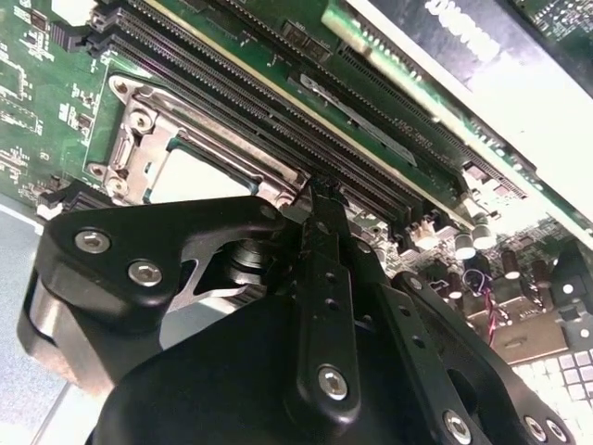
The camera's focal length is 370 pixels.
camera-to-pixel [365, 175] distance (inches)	5.9
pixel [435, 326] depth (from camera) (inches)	4.0
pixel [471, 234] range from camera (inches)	6.3
